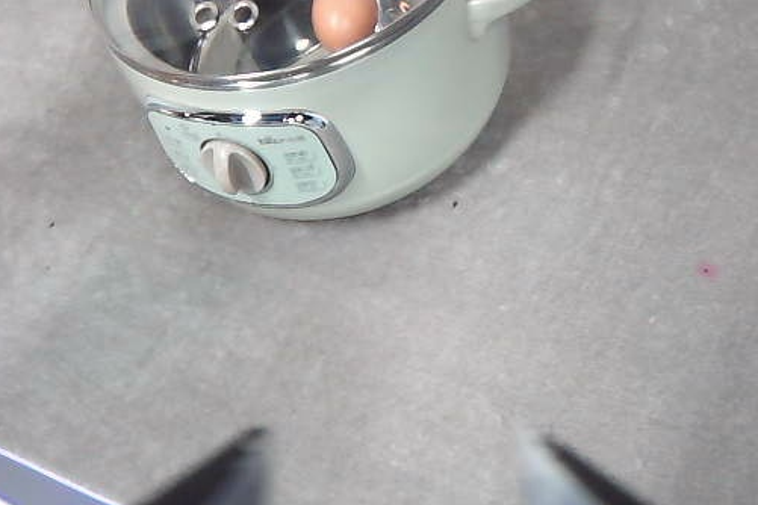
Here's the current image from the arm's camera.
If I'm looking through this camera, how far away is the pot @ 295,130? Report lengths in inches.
14 inches
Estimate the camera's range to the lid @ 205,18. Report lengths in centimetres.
45 centimetres
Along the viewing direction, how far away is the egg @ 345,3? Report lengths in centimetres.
43 centimetres
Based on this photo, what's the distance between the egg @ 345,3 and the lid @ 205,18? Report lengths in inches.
4 inches
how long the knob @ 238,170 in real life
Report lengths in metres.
0.04 metres
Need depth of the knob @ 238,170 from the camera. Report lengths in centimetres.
38 centimetres
